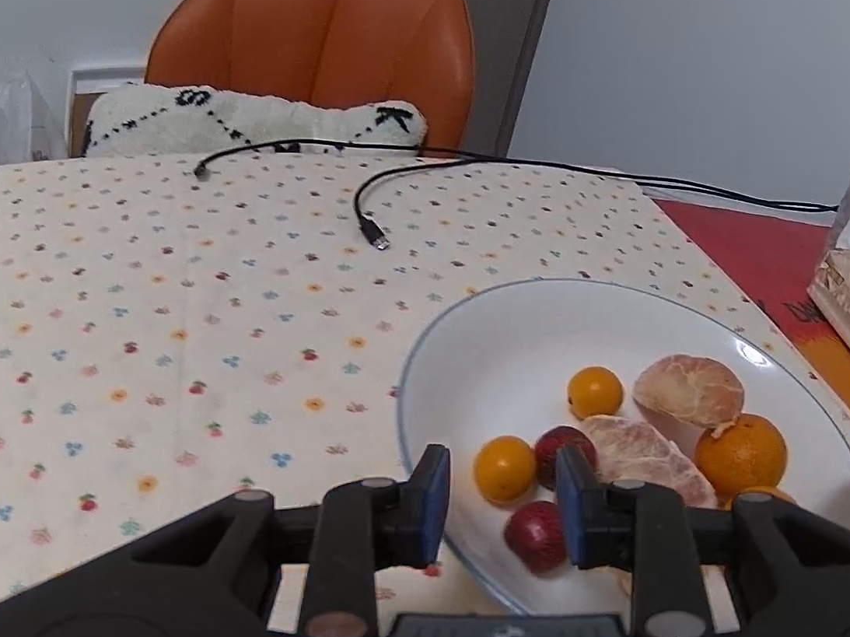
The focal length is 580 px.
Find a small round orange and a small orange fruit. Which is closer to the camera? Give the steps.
Small round orange: at (596, 393), depth ≈ 24.7 cm
Small orange fruit: at (747, 456), depth ≈ 21.4 cm
Depths: 21.4 < 24.7
Closer: small orange fruit
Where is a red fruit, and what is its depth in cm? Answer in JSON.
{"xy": [532, 533], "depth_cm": 18.0}
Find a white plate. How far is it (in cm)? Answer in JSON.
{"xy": [493, 365], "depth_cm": 25.1}
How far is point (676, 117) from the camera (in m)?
1.15
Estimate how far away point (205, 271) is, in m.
0.28
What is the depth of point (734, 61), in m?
0.98
